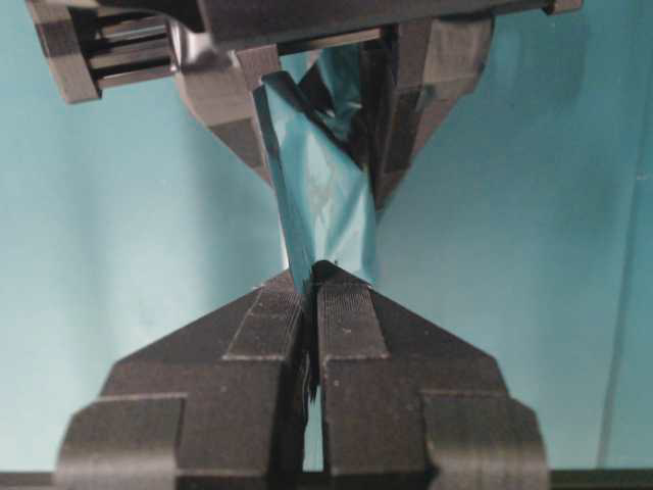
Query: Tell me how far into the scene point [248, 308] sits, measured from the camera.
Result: Depth: 115 millimetres.
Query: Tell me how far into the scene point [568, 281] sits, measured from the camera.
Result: Depth: 305 millimetres.
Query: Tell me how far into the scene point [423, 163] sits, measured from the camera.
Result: Depth: 282 millimetres.
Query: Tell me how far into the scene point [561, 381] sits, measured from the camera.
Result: Depth: 327 millimetres.
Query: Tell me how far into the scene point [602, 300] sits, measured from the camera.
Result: Depth: 309 millimetres.
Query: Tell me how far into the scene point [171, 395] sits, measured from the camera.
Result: Depth: 81 millimetres.
